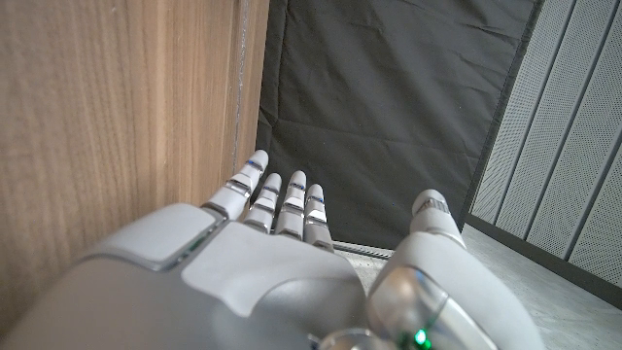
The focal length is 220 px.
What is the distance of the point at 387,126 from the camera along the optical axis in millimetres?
724

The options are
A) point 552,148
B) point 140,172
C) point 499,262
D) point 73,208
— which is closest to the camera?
point 73,208

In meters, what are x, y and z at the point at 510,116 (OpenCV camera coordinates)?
(1.207, -0.379, 1.331)

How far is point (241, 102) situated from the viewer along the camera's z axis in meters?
0.442

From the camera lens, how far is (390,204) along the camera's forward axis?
0.794m

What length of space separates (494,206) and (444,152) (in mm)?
1016

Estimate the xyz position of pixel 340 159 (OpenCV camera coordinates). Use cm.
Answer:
(8.8, -7.2, 73.7)

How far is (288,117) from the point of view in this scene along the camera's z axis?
2.255ft

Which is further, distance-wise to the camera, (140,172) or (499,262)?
(499,262)

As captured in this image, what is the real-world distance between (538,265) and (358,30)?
1.412 m

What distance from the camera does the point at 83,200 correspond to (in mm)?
121

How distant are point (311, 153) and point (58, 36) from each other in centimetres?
63.3

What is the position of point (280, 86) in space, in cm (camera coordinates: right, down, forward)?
(-10.6, -27.4, 66.3)

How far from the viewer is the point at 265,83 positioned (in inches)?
25.84

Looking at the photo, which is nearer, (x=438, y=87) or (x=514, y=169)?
(x=438, y=87)

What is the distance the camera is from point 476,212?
154.0 centimetres

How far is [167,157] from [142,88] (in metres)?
0.062

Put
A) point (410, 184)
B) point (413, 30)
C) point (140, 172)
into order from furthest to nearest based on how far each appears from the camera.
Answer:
point (410, 184)
point (413, 30)
point (140, 172)

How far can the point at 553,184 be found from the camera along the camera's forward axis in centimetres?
115.3

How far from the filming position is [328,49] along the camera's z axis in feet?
2.140

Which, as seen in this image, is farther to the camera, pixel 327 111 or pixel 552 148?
pixel 552 148

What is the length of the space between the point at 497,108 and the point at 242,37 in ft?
2.751

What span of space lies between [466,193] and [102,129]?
38.63 inches
